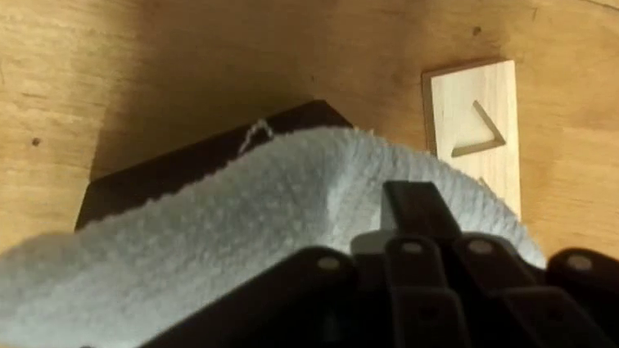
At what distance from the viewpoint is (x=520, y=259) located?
0.416 feet

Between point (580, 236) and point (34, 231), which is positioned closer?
point (34, 231)

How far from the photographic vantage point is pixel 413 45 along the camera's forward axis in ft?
1.11

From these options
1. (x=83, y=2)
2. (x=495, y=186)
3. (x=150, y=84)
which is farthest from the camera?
(x=495, y=186)

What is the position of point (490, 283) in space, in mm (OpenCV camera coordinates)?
(34, 21, 115)

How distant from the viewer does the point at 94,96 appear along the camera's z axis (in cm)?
30.5

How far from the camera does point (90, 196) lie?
1.014 feet

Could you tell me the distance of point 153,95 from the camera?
0.31m

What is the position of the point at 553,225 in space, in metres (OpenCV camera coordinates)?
(0.163, 0.034, 0.406)

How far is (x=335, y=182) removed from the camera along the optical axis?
0.17 m

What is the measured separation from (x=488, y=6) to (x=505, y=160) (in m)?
0.09

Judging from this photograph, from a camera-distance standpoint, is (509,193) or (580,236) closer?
(509,193)

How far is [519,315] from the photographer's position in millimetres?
99

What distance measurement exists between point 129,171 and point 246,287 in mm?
223

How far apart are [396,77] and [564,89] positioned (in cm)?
11.2

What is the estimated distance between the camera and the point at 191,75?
12.32 inches

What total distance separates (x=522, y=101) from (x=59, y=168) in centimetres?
27.0
